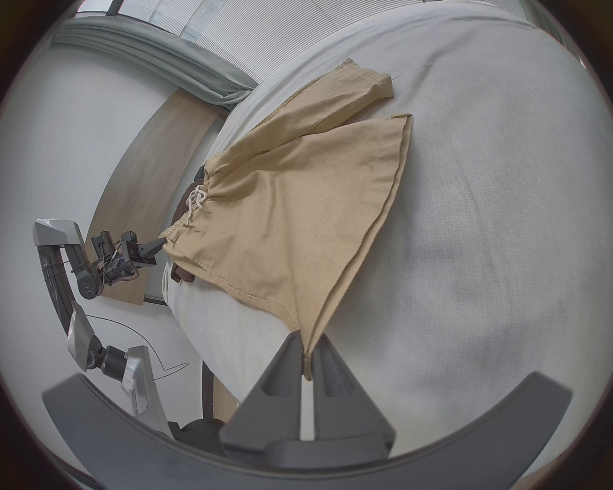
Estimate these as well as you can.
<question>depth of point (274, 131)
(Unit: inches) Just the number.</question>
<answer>8.0</answer>
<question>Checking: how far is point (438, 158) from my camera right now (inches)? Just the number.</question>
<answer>4.0</answer>
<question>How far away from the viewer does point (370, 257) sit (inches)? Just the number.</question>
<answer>4.8</answer>
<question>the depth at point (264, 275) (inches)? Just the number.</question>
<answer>6.8</answer>
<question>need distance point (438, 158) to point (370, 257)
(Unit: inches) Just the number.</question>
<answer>4.0</answer>
